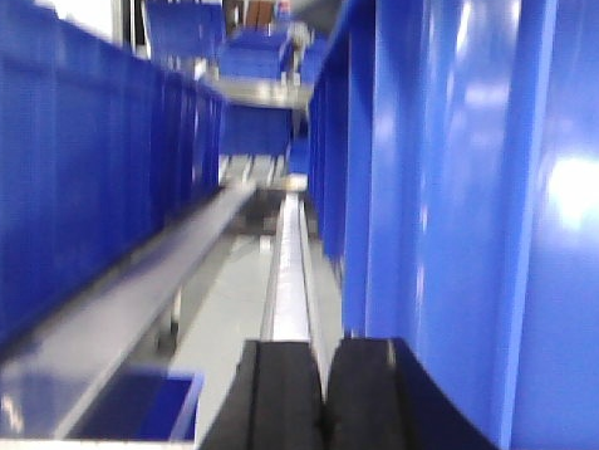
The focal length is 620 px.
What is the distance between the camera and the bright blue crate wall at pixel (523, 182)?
17.3 centimetres

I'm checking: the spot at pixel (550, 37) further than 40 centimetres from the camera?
no

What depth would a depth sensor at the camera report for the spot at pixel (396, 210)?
21.2 centimetres

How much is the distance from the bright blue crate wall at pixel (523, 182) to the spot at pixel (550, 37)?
4.0 centimetres

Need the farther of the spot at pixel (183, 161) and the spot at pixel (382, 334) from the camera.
the spot at pixel (183, 161)

